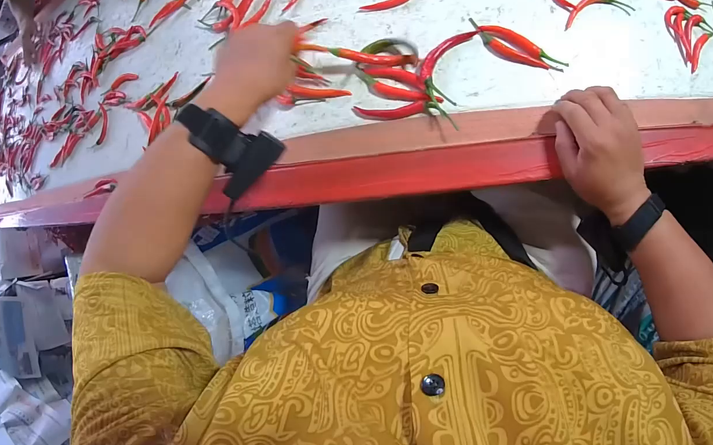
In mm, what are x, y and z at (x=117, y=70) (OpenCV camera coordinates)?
(-430, -261, 490)

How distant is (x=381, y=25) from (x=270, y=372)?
1.196ft

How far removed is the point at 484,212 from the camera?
1.469 ft

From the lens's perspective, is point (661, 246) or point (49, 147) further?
point (49, 147)

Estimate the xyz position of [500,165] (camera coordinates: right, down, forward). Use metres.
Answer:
(0.141, -0.053, 0.324)

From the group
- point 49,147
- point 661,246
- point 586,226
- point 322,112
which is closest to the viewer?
point 661,246

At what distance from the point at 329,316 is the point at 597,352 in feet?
0.551

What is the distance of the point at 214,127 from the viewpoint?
0.904 ft

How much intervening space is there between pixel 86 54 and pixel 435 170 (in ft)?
2.356

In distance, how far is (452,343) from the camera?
19.0cm

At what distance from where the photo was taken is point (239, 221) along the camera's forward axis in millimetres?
705

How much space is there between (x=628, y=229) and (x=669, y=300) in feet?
0.274

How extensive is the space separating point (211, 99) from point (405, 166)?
7.89 inches

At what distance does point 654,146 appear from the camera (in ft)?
0.923

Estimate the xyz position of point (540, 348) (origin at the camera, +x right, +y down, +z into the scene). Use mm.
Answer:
(102, 72, 172)

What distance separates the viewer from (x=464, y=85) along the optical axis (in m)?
0.345

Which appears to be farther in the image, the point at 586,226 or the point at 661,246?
the point at 586,226

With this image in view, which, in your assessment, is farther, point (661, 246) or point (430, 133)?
point (430, 133)

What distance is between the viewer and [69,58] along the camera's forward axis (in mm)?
546

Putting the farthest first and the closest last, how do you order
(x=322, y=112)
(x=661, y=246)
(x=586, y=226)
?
(x=322, y=112), (x=586, y=226), (x=661, y=246)

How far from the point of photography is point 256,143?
12.16 inches

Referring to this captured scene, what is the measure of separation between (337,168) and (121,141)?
14.90 inches

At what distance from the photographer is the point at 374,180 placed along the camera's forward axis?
1.176ft
